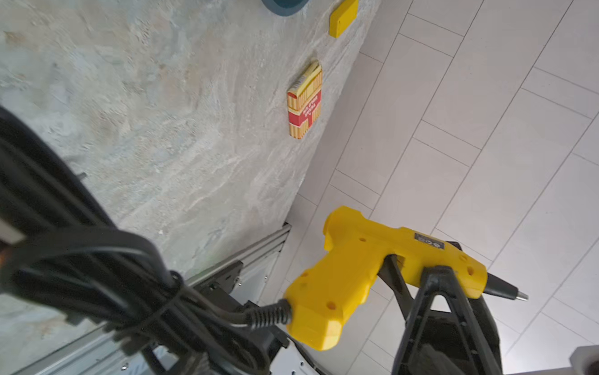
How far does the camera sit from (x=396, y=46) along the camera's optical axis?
0.636m

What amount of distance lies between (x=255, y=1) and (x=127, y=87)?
143mm

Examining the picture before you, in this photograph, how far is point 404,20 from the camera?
24.50 inches

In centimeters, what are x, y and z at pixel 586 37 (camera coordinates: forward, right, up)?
(51.1, 51.1, 24.9)

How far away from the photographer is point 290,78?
16.49 inches

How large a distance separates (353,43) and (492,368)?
0.519 metres

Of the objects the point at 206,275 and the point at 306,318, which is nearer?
the point at 306,318

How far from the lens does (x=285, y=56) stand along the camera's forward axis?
0.380 meters

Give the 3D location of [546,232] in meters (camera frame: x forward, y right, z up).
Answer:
(0.572, 0.494, -0.084)

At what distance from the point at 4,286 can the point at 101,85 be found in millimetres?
158

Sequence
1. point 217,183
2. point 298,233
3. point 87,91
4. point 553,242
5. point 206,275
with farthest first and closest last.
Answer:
point 298,233
point 553,242
point 206,275
point 217,183
point 87,91

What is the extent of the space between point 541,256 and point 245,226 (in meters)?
0.590

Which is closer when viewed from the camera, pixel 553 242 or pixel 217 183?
pixel 217 183

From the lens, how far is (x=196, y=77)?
0.278 metres

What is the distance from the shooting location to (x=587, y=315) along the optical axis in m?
0.564

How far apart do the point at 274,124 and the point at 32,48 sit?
0.292m

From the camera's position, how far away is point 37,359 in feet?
0.917

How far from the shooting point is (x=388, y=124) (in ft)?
2.171

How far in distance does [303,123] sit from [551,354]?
68.4 centimetres

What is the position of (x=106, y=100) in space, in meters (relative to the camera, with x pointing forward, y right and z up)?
(0.220, -0.134, 0.057)

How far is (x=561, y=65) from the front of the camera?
53.0 centimetres

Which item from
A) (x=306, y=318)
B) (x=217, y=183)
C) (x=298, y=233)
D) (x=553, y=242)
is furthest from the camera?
(x=298, y=233)

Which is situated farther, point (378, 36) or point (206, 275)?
point (378, 36)
